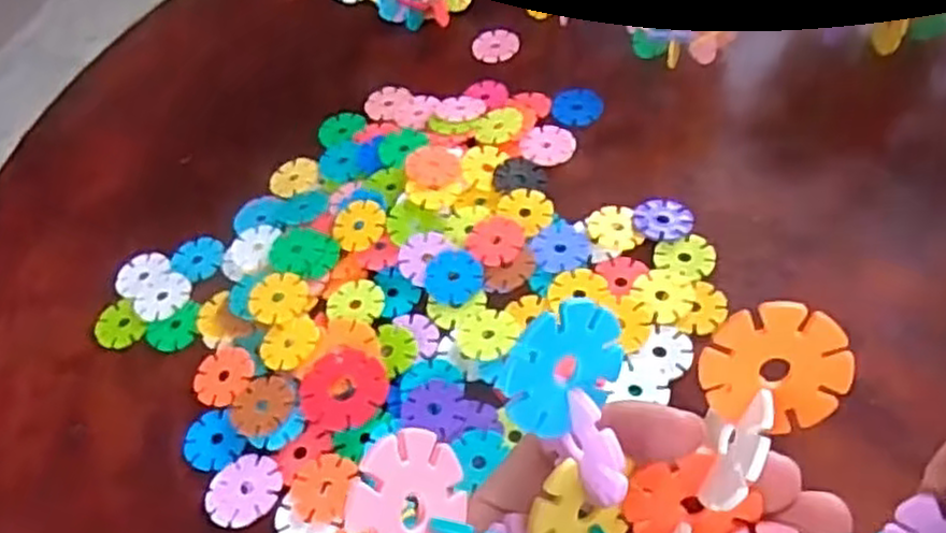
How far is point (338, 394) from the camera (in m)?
0.385
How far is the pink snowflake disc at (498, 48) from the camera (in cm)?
55.1
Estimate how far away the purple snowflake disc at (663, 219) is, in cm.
42.8
